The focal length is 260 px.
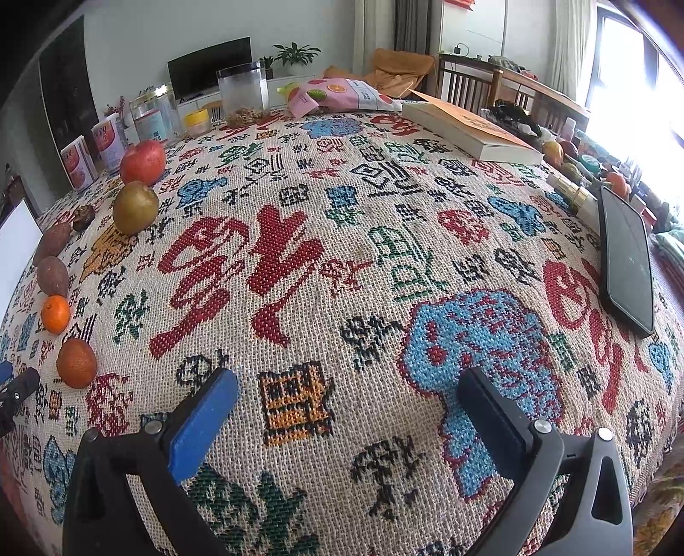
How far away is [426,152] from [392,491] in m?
0.31

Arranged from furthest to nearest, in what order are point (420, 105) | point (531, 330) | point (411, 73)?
point (411, 73), point (420, 105), point (531, 330)

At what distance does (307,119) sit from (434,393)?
417 millimetres

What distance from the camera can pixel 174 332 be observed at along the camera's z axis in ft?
0.41

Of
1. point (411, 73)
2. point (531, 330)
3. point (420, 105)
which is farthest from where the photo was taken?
point (411, 73)

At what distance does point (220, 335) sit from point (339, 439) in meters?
0.08

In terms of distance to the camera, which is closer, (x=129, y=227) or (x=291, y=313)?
(x=291, y=313)

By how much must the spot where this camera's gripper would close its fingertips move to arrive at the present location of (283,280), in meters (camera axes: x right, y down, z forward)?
(-0.037, -0.044, 0.018)

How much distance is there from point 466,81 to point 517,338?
217.3 centimetres

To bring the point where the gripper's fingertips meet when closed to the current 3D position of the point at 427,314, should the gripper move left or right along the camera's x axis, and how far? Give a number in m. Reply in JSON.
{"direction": "right", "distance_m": 0.041}

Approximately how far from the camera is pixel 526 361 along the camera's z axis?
11.2 cm

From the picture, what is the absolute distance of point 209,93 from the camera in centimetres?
181.3

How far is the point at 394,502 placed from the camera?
7.7 cm

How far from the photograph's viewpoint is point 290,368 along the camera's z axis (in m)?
0.11

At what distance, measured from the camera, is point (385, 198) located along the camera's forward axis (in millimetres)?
197

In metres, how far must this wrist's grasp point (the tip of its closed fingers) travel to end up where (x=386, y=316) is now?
0.03

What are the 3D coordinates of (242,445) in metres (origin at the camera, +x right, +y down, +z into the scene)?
(-0.044, 0.064, 0.091)

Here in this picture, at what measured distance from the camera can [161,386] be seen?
10.4 centimetres

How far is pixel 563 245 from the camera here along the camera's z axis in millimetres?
169

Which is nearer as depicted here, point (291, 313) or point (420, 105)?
point (291, 313)

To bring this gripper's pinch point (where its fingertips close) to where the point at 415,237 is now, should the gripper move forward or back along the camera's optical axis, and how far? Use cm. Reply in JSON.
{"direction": "forward", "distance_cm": 3.9}

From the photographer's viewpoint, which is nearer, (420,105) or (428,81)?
(420,105)

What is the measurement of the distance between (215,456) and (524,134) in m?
0.79

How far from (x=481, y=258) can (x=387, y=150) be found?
17.1 centimetres

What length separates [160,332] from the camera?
0.12m

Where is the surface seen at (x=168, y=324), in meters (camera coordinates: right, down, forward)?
(-0.104, 0.018, 0.128)

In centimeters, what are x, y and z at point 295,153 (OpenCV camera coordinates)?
(-5.5, -15.3, 25.5)
